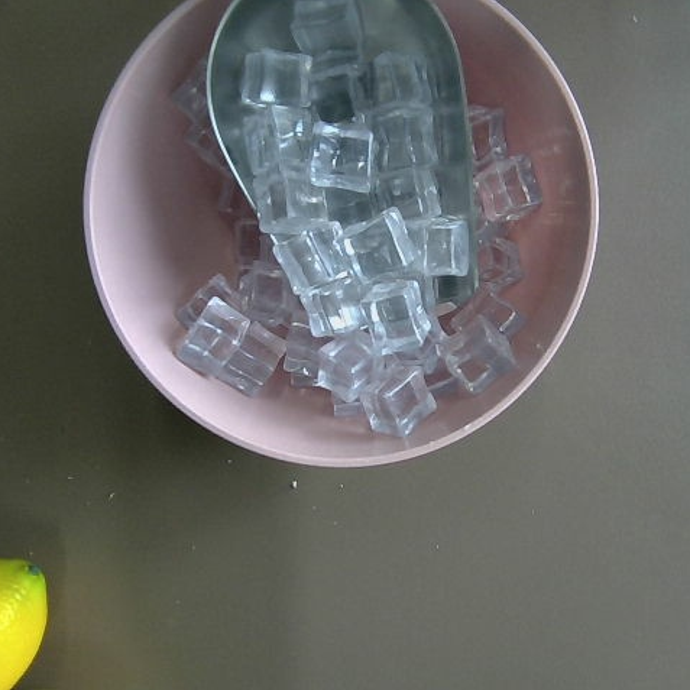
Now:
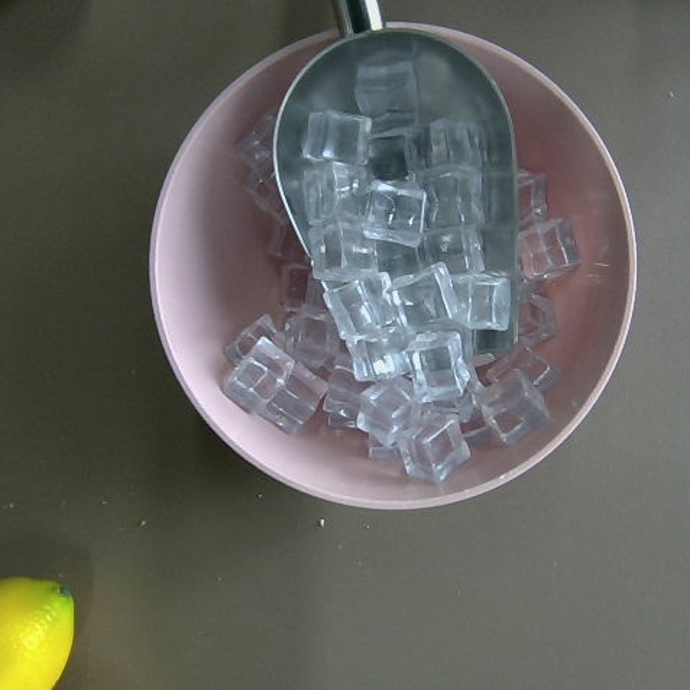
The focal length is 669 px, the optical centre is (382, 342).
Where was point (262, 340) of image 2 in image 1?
[213, 301]
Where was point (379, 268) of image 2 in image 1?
[330, 217]
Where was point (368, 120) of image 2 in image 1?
[308, 59]
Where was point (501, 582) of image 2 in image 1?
[479, 533]
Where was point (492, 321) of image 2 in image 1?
[451, 267]
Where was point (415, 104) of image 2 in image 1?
[358, 39]
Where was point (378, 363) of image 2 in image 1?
[334, 318]
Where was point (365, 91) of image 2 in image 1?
[303, 27]
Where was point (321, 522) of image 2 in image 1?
[294, 485]
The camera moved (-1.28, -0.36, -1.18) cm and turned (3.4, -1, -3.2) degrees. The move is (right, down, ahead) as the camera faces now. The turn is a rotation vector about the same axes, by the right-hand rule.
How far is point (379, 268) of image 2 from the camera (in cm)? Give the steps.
In image 1: (330, 217)
Lens distortion: small
Corrected for the turn = (330, 217) rotated by (-3.4, 1, 3.2) degrees = (348, 255)
Shift in x = 348 - 379 = -31 px
Pixels from centre = 348 - 382 = -34 px
Depth = (focal length * move right - pixels from centre * move ahead) / shift = (669 * (-1.28) - (-34) * (-1.18)) / (-31) = (-856.32 - 40.12) / (-31) = -896.44 / (-31) = 28.9 cm
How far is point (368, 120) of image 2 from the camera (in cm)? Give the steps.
In image 1: (308, 59)
Lens distortion: small
Corrected for the turn = (308, 59) rotated by (-3.4, 1, 3.2) degrees = (336, 102)
Shift in x = 336 - 368 = -32 px
Pixels from centre = 336 - 382 = -46 px
Depth = (focal length * move right - pixels from centre * move ahead) / shift = (669 * (-1.28) - (-46) * (-1.18)) / (-32) = (-856.32 - 54.28) / (-32) = -910.6 / (-32) = 28.5 cm
